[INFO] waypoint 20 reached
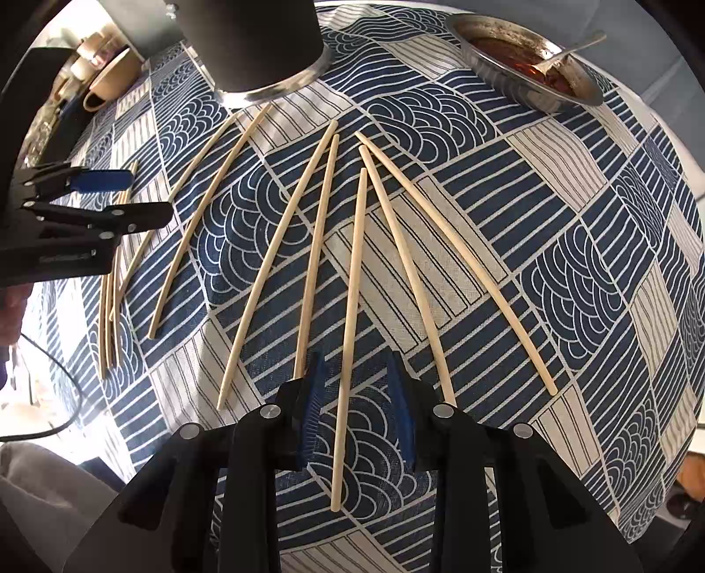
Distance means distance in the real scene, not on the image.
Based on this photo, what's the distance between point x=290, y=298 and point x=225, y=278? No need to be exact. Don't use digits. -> forty-two millimetres
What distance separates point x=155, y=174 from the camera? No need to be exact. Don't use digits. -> one hundred seventy-two millimetres
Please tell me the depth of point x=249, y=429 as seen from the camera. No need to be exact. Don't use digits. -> sixty-five millimetres
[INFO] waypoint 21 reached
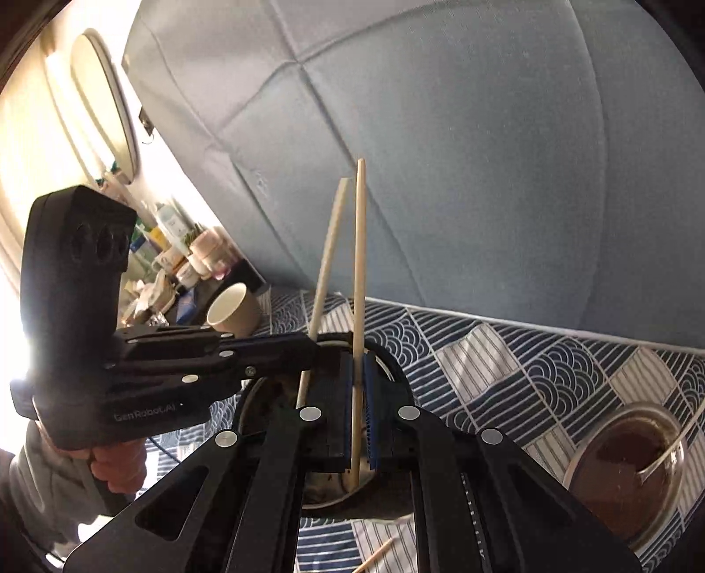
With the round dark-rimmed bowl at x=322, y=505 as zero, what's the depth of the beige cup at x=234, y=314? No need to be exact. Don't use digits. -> three hundred thirty-five millimetres
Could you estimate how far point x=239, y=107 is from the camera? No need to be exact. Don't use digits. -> two hundred twenty-four millimetres
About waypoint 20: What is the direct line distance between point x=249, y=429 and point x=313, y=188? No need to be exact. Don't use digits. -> one hundred twenty-nine millimetres
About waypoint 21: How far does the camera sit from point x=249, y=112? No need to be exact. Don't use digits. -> two hundred twenty-four millimetres
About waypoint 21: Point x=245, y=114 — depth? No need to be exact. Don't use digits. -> two hundred thirty millimetres
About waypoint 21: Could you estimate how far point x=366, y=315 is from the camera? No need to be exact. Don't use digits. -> three hundred eighty-one millimetres
